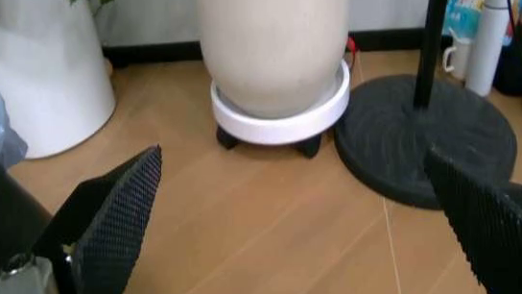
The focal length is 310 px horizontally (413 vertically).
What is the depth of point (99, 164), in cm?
90.2
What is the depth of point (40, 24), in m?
0.812
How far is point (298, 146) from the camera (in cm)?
83.8
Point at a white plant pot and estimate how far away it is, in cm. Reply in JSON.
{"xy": [268, 5], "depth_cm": 61.8}
